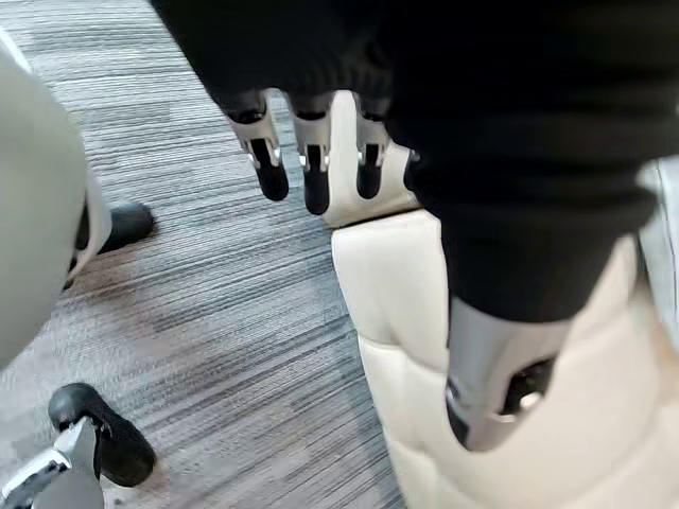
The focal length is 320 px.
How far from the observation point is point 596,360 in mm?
331

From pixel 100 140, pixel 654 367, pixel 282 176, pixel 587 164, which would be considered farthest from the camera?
pixel 100 140

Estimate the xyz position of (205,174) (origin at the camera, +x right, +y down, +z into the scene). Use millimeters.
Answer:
(-246, -152, 555)

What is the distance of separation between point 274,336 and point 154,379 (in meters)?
0.198

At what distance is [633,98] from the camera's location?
46 millimetres

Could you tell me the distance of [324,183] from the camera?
0.573 feet

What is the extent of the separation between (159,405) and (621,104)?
0.635 meters

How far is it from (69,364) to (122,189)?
26.9cm

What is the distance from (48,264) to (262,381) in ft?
1.409

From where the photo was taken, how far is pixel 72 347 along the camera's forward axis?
471 mm

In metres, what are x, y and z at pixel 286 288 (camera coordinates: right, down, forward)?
(-0.118, 0.049, 0.617)

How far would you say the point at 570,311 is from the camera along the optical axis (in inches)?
2.52

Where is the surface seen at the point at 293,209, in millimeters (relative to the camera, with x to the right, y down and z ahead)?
(-106, -104, 620)

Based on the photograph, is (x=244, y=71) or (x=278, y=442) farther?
(x=278, y=442)

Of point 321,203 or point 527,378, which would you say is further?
point 321,203

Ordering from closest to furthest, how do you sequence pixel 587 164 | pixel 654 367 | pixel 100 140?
pixel 587 164, pixel 654 367, pixel 100 140

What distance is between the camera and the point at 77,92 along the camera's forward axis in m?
0.477

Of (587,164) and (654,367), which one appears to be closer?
(587,164)

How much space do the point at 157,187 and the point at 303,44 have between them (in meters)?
0.554

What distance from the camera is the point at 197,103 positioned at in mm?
548

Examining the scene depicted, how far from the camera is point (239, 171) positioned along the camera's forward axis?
0.580m

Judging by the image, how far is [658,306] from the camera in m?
0.375

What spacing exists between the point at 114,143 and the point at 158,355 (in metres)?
0.336
